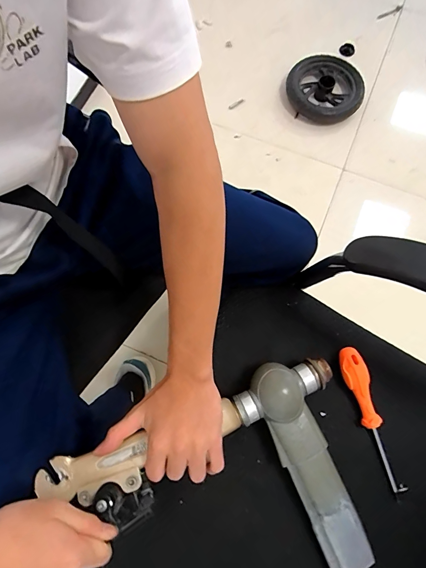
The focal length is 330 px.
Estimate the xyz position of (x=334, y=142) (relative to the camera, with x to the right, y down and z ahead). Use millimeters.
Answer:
(419, -484, 1133)

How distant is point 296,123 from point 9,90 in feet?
3.781

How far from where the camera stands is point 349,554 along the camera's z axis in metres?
0.401

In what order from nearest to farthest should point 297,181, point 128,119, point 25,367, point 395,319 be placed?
point 128,119
point 25,367
point 395,319
point 297,181

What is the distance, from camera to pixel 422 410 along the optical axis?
460 millimetres

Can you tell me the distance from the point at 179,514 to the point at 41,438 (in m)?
0.198

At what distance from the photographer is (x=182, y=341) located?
0.362 m

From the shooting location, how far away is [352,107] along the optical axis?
111.6cm

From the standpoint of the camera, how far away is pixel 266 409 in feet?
1.370

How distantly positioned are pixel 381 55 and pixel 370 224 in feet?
2.140

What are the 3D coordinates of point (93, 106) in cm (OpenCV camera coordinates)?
(-17.5, -25.9, 48.2)

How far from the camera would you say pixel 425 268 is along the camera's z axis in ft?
1.053

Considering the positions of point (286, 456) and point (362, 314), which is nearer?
point (286, 456)

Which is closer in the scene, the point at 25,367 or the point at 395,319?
the point at 25,367

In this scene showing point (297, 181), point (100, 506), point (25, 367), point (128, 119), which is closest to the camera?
point (128, 119)

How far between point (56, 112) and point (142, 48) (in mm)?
97

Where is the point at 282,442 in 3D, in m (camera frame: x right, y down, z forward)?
(0.088, 0.202, 0.420)

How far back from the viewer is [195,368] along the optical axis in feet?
1.226

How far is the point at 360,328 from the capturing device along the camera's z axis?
1.694ft

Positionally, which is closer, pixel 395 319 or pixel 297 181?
pixel 395 319

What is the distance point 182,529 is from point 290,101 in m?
1.238

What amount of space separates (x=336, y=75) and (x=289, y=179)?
432mm

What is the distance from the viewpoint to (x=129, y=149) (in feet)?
1.468
